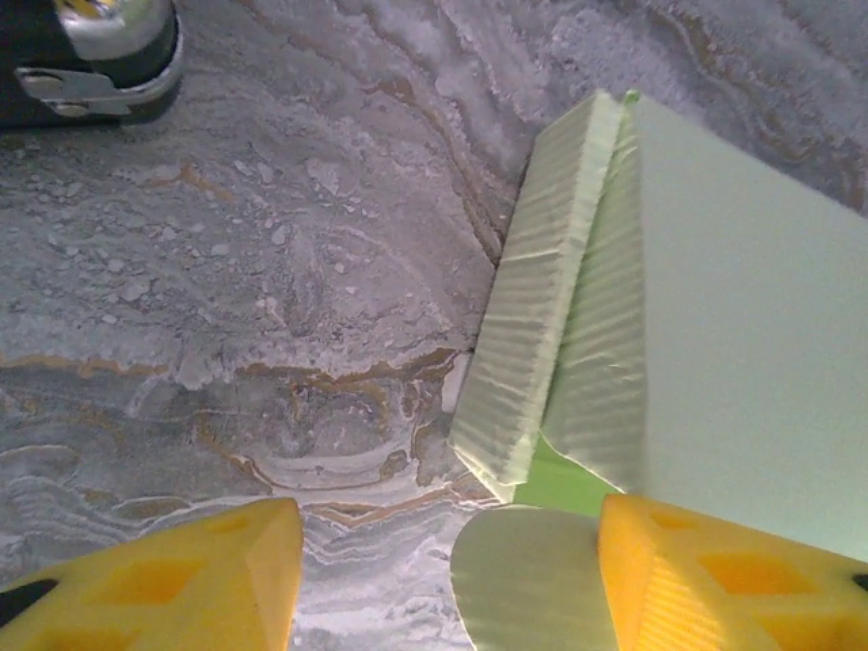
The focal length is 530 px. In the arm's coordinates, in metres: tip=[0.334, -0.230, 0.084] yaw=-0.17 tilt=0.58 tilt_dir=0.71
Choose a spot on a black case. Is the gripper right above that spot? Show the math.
Black case: at (83, 61)
Going straight down, the gripper lands at: (358, 444)
Gap right in the picture ≈ -0.057 m
Gap up in the picture ≈ 0.077 m
Picture right, in the arm's axes = (cos(yaw), sin(yaw)) = (cos(-0.17), sin(-0.17)) = (0.986, -0.169)
Picture up, in the arm's axes = (-sin(yaw), cos(yaw)) = (0.169, 0.986)
Move = gap right · picture right + gap up · picture up = -0.057 · (0.986, -0.169) + 0.077 · (0.169, 0.986) = (-0.043, 0.086) m
Goal = tip + move = (0.334, -0.230) + (-0.043, 0.086) = (0.291, -0.144) m
Length of the move = √((-0.043)² + 0.086²) = 0.096 m
Lined up (within 0.02 m)? 0.096 ≥ 0.02, so no
